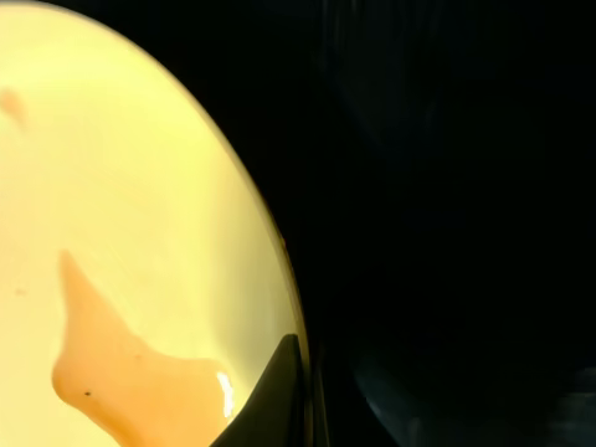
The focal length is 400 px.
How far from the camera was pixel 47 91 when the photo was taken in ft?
0.407

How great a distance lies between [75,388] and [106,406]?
0.013 m

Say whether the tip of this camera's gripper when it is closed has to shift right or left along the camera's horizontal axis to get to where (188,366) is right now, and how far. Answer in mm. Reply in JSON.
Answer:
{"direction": "left", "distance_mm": 33}

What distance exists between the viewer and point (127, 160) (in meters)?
0.119

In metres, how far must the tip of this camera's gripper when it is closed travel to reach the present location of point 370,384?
0.032

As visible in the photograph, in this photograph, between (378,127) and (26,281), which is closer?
(378,127)

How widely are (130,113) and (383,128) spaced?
73 mm

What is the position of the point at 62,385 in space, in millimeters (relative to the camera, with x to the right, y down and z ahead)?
(-77, 53, 133)

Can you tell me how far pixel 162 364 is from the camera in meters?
0.121

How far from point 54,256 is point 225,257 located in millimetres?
60

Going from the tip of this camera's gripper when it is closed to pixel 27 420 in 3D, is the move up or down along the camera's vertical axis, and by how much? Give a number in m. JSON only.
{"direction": "down", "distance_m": 0.033}

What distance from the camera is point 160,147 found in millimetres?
116

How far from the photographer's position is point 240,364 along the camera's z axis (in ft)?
0.375

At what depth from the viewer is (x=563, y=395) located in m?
0.104

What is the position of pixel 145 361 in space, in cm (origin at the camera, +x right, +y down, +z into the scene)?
(-4.6, 4.2, 12.3)

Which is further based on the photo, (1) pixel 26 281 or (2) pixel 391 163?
(1) pixel 26 281

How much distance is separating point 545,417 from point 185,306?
103 mm

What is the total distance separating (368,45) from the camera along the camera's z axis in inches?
4.38

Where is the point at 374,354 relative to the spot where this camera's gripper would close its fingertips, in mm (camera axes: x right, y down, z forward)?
(21, 3, 21)

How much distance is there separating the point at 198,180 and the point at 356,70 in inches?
2.15

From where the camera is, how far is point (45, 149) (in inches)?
4.96

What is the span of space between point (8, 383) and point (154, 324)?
2.54 inches

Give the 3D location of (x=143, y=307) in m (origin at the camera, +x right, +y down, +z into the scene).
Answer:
(-0.046, 0.025, 0.122)

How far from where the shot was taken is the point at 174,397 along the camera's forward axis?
0.121 m
